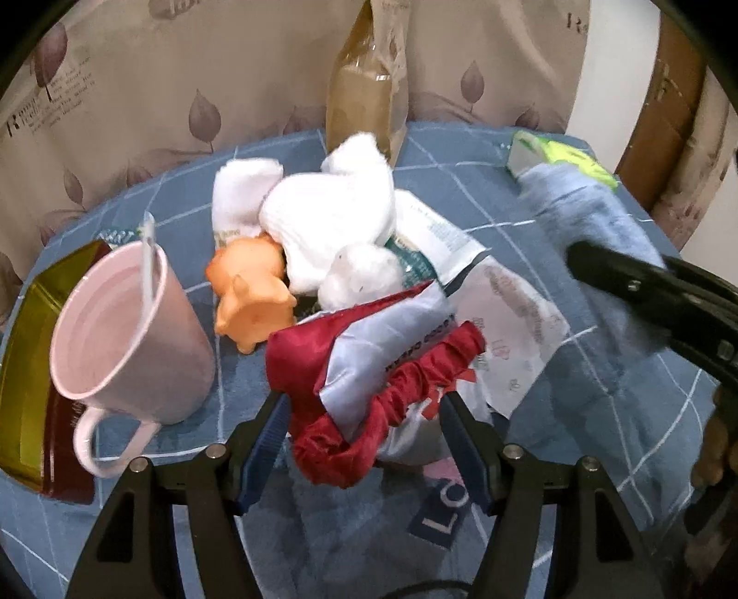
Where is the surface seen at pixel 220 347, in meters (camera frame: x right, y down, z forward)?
(-0.096, 0.020, 0.172)

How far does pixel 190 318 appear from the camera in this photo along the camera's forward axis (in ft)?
0.440

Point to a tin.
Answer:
(23, 368)

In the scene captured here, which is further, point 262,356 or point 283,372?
point 262,356

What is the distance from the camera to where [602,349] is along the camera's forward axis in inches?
6.48

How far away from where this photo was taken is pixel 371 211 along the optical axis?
0.506ft

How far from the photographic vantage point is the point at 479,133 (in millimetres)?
372

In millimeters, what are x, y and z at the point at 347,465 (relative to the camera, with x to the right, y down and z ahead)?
(-6, 55, 95)

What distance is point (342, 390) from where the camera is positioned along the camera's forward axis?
0.108 meters

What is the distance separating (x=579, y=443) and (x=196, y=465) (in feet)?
0.663

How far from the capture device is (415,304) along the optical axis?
121 millimetres

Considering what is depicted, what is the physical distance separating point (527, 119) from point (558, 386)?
1.821 ft

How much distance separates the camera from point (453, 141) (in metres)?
0.344

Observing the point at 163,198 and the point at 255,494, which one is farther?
the point at 163,198

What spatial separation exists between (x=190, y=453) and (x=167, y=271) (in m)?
0.106

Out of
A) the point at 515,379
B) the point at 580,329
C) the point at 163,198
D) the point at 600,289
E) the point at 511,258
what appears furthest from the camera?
the point at 163,198

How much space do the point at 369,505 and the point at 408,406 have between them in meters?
0.059

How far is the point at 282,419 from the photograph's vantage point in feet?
0.331

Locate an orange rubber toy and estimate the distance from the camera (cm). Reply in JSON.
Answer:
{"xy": [253, 295], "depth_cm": 14.1}
